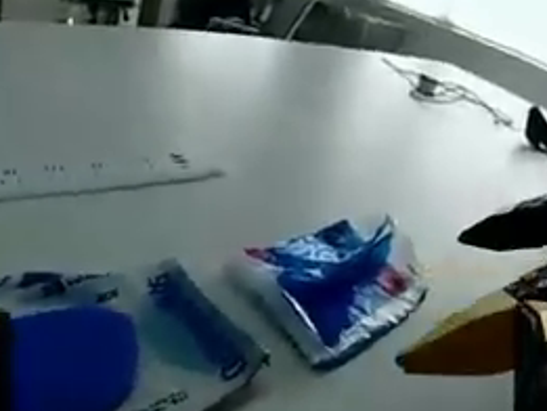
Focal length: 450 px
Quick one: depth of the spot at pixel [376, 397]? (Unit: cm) 24.9cm.
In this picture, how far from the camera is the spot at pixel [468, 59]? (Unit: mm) 2068mm.
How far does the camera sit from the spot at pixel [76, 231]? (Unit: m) 0.302m.
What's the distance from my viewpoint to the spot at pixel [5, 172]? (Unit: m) 0.327m.
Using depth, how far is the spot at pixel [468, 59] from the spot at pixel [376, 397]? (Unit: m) 2.225m.
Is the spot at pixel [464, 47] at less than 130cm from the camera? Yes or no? No.
